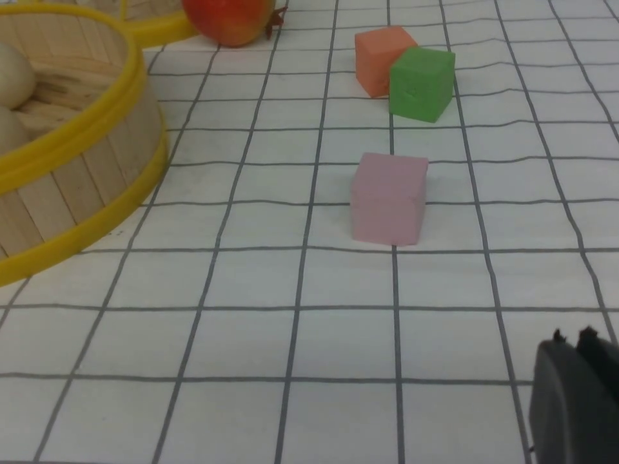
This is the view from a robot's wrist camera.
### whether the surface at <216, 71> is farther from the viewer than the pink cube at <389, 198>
yes

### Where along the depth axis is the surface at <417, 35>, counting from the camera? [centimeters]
51.6 cm

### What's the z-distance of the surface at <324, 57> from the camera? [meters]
0.501 m

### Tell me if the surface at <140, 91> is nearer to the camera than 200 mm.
no

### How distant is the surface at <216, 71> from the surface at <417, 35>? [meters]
0.178 m

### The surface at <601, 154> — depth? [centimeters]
36.9 cm

